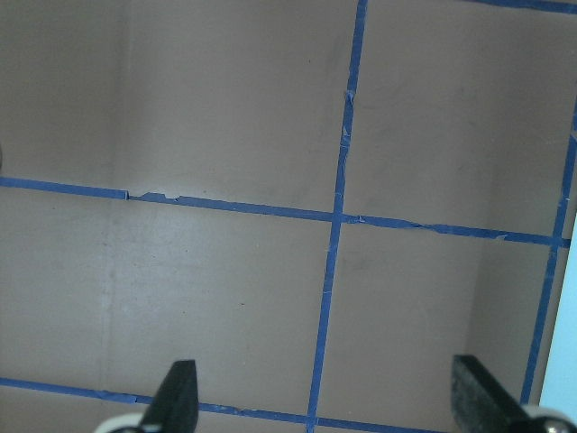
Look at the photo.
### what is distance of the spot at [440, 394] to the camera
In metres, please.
0.480 metres, roughly.

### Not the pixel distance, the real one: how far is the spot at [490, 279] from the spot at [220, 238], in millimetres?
Best guess: 302 millimetres.

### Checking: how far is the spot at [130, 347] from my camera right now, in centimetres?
Depth: 48.7 centimetres.

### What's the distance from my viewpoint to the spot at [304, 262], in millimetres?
Somewhere near 466 millimetres.

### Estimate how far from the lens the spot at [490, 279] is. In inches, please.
The spot at [490, 279] sits about 18.2 inches away.

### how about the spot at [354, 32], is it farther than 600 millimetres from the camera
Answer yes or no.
No.

